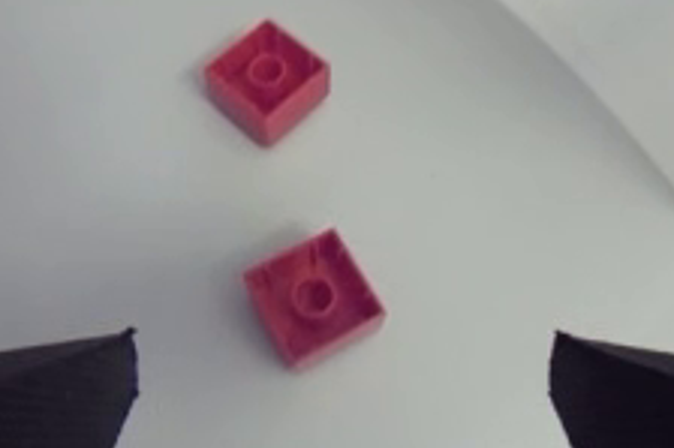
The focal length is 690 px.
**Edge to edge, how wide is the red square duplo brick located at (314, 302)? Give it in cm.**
Roughly 3.2 centimetres

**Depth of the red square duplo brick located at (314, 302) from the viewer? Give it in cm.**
Roughly 20.6 centimetres

